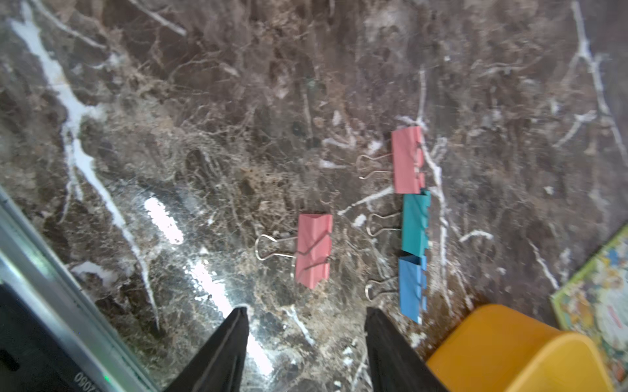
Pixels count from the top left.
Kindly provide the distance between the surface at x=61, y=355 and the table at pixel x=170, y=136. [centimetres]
15.7 centimetres
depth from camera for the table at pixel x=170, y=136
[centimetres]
15.0 centimetres
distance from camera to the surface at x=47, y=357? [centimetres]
14.5 centimetres
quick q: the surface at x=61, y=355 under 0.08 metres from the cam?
no
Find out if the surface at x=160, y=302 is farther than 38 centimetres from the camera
no
